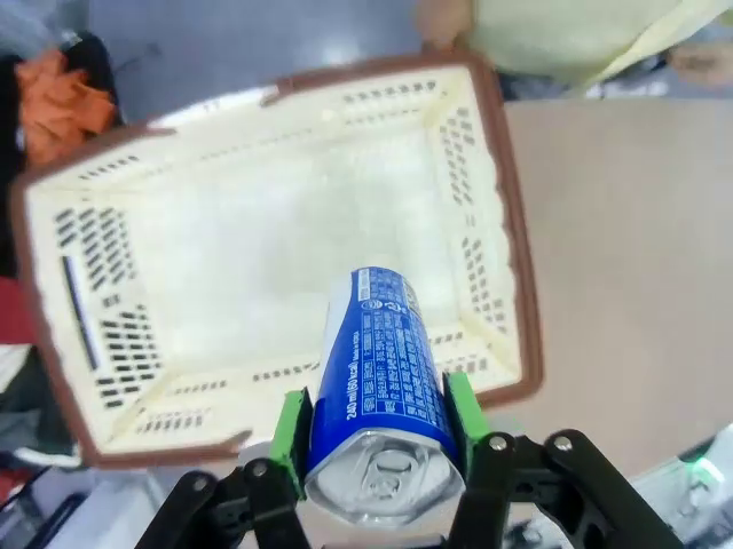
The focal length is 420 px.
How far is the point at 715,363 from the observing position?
580 millimetres

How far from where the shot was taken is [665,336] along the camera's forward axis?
548mm

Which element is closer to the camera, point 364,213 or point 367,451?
point 367,451

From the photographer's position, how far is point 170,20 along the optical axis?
3.242 feet

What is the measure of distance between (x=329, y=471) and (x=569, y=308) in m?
0.49

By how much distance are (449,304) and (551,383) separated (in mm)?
203

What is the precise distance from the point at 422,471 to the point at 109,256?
415 millimetres

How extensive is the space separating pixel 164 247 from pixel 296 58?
2.730ft

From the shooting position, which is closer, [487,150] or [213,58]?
[487,150]

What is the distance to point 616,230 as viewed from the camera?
1.673ft

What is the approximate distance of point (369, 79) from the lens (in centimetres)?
27.1

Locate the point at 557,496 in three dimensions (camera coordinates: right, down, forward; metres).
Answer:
(0.057, 0.061, 0.099)

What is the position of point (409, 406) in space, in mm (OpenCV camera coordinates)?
(16, 39, 126)

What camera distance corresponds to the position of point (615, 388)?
1.780ft

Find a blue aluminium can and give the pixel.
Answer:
(384, 355)

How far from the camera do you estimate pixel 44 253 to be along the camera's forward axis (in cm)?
30.2

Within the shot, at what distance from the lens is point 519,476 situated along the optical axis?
101 millimetres

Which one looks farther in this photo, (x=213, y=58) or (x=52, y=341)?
(x=213, y=58)
